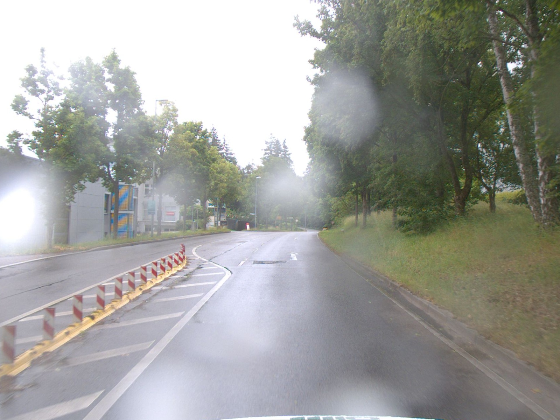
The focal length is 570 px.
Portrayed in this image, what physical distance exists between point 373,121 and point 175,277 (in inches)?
559

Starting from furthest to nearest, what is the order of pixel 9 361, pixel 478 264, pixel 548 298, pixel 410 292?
pixel 478 264 > pixel 410 292 > pixel 548 298 > pixel 9 361

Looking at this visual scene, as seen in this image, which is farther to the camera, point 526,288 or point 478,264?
point 478,264

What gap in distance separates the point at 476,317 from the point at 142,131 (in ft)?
87.0

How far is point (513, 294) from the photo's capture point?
8503mm

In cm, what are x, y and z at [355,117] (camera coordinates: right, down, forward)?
(277, -325, 2069)

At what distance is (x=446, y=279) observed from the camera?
1104cm

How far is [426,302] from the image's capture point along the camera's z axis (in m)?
9.12

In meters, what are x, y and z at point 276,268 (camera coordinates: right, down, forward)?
(-0.10, 1.69, 17.18)

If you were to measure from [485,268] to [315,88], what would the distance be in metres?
11.8

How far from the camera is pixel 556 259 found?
404 inches

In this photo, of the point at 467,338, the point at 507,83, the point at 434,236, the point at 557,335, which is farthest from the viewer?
the point at 434,236

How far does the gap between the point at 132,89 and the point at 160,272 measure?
21554 mm

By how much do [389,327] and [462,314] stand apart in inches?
39.6

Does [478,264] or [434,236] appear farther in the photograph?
[434,236]

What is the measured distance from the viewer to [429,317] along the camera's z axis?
8467 mm

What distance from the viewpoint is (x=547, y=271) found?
949 centimetres

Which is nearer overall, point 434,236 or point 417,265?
point 417,265

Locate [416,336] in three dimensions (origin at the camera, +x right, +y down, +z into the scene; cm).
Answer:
(173, 154, 712)

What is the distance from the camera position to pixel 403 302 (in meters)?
9.99

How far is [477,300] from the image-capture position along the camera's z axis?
8.48m

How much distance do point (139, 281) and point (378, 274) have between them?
6177 millimetres

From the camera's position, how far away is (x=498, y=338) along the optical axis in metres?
6.36
